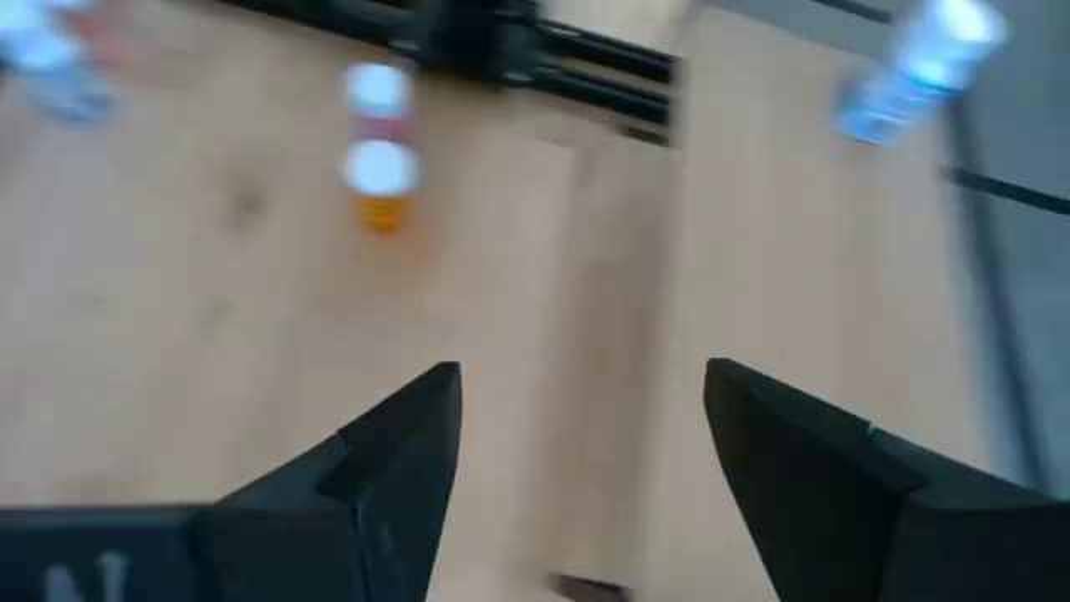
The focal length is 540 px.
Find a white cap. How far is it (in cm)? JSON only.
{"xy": [377, 82], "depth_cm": 39.8}
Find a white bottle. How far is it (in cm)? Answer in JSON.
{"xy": [953, 32], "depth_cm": 30.9}
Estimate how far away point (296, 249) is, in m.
0.42
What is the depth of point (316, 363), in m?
0.39
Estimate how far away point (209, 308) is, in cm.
39.1
